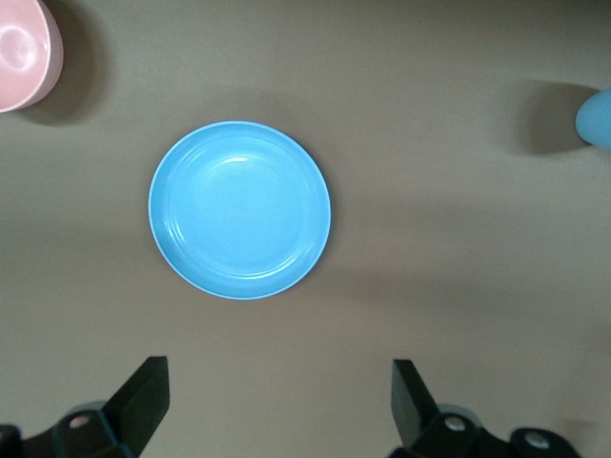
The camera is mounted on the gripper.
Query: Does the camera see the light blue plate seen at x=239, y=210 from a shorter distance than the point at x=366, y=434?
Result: Yes
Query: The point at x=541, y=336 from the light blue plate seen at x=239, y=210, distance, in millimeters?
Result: 408
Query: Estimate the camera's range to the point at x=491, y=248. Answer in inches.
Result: 17.6
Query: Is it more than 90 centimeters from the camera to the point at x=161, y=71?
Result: No
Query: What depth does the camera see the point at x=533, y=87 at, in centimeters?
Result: 40.4
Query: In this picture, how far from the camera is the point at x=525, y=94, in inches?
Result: 16.0
